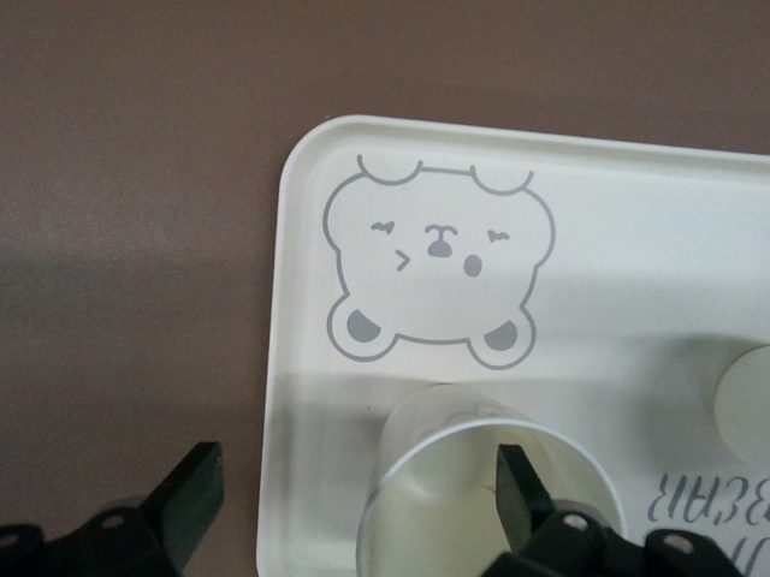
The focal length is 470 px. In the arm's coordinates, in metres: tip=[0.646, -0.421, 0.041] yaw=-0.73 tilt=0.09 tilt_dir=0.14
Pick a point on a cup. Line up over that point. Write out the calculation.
Cup: at (428, 522)
Spot straight below the gripper: (359, 431)
Offset right in the picture ≈ 0.030 m
Offset up in the picture ≈ -0.041 m
Picture right, in the arm's axes = (cos(yaw), sin(yaw)) = (cos(-0.73), sin(-0.73)) = (0.745, -0.667)
Picture up, in the arm's axes = (-sin(yaw), cos(yaw)) = (0.667, 0.745)
Move = offset right × picture right + offset up × picture up = 0.030 × (0.745, -0.667) + (-0.041) × (0.667, 0.745) = (-0.005, -0.051) m
Goal = tip + move = (0.646, -0.421) + (-0.005, -0.051) = (0.641, -0.472) m
Length of the move = √((-0.005)² + (-0.051)²) = 0.051 m
Lined up to begin with (within 0.02 m)? 0.051 ≥ 0.02, so no
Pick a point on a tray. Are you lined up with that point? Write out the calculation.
Tray: at (581, 279)
Spot straight below the gripper: (359, 431)
Offset right in the picture ≈ 0.102 m
Offset up in the picture ≈ 0.066 m
Picture right, in the arm's axes = (cos(yaw), sin(yaw)) = (cos(-0.73), sin(-0.73)) = (0.745, -0.667)
Picture up, in the arm's axes = (-sin(yaw), cos(yaw)) = (0.667, 0.745)
Move = offset right × picture right + offset up × picture up = 0.102 × (0.745, -0.667) + 0.066 × (0.667, 0.745) = (0.120, -0.019) m
Goal = tip + move = (0.646, -0.421) + (0.120, -0.019) = (0.766, -0.440) m
Length of the move = √(0.120² + (-0.019)²) = 0.121 m
Lined up (within 0.02 m)? 0.121 ≥ 0.02, so no
